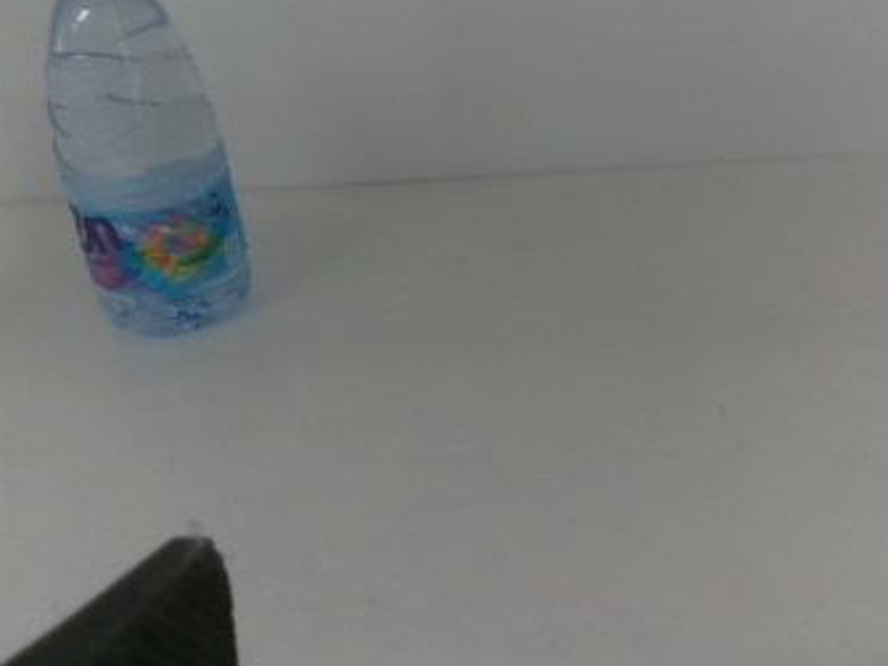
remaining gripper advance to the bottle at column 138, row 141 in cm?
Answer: About 36.8 cm.
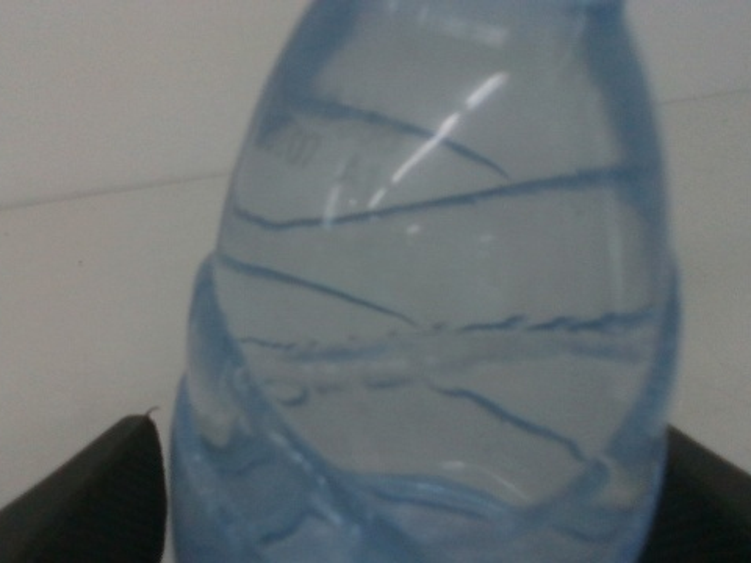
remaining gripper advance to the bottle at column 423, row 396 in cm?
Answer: About 9.4 cm.
